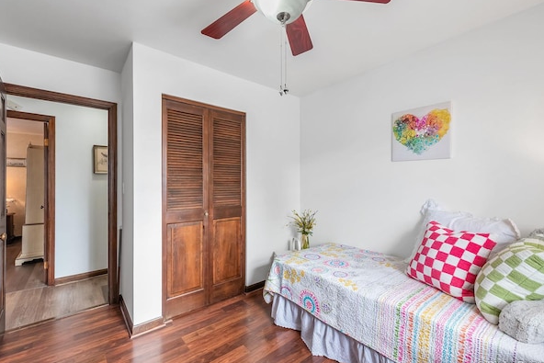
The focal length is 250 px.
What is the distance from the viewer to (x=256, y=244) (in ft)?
9.65

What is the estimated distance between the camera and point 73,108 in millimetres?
3222

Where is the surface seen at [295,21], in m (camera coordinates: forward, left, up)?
(1.36, -0.13, 0.86)

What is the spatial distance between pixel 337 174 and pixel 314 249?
36.8 inches

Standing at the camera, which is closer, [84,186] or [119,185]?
[119,185]

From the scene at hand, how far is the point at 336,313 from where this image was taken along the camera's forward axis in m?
1.75

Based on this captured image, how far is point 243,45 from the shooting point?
212 centimetres

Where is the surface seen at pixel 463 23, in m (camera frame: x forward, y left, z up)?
(1.91, -1.45, 1.19)

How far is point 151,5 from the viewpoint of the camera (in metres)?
1.66

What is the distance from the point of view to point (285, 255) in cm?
238

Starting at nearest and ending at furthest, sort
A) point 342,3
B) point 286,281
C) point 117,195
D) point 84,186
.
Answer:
1. point 342,3
2. point 286,281
3. point 117,195
4. point 84,186

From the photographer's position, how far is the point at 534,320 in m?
1.11

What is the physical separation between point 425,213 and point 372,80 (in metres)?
1.45

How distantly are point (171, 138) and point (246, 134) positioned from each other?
864 mm

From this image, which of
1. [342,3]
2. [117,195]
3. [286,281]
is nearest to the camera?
[342,3]

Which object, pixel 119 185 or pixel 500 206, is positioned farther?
pixel 119 185

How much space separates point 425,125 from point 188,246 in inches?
97.5

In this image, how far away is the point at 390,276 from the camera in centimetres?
187

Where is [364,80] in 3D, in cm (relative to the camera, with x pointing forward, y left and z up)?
(271, -100, 109)

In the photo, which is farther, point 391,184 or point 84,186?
point 84,186

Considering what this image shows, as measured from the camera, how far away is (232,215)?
2.74 m

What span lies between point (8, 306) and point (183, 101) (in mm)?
2699

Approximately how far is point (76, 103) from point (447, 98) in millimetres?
3426
